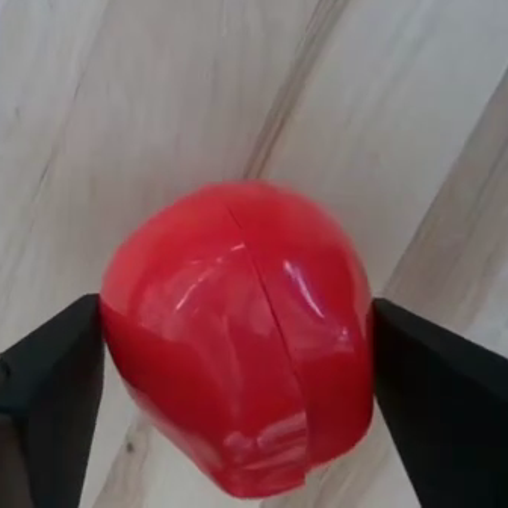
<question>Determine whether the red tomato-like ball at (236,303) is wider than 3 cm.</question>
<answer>yes</answer>
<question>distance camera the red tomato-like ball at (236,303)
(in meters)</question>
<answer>The distance from the camera to the red tomato-like ball at (236,303) is 0.085 m.</answer>
